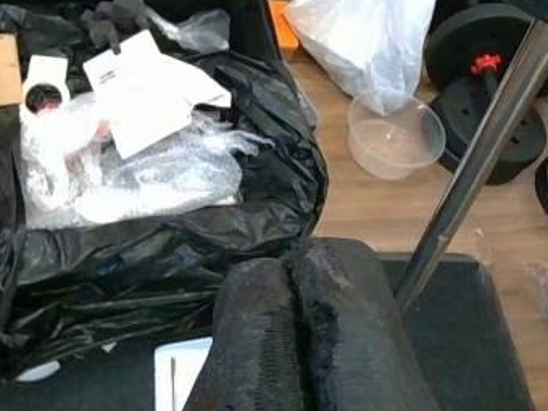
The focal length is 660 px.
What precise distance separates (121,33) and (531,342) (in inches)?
29.06

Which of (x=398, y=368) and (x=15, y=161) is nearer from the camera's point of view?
(x=398, y=368)

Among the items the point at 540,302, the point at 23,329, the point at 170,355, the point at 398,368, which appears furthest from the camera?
the point at 540,302

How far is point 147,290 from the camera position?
2.430 feet

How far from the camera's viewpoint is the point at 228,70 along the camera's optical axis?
0.81m

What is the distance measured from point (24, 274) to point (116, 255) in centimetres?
9.4

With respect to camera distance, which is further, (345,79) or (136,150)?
(345,79)

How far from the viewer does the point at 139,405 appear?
78.6cm

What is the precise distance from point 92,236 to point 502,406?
2.003 feet

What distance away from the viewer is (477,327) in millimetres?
978

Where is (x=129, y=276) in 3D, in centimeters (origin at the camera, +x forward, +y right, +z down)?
(71.4, -15.7, 7.7)

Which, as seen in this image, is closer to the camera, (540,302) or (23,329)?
(23,329)

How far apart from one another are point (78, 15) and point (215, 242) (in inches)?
13.88

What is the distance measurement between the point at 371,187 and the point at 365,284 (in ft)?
3.25

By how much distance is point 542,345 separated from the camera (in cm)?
99.2

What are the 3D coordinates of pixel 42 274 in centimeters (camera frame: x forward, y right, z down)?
(65.5, -23.2, 6.9)

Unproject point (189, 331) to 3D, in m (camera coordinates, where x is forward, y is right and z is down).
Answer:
(0.819, -0.104, 0.156)

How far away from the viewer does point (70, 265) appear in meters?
0.67

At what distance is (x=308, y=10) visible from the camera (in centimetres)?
111.2

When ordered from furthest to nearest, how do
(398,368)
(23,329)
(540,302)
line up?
(540,302) > (23,329) > (398,368)

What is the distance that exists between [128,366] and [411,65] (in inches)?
26.44

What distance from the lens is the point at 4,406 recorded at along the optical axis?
0.75 metres

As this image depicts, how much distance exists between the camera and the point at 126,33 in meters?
0.82
